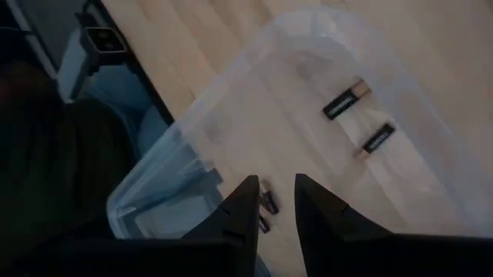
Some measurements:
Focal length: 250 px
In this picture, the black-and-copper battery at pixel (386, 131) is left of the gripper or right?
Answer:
right
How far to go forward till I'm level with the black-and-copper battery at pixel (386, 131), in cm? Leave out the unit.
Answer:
11.0
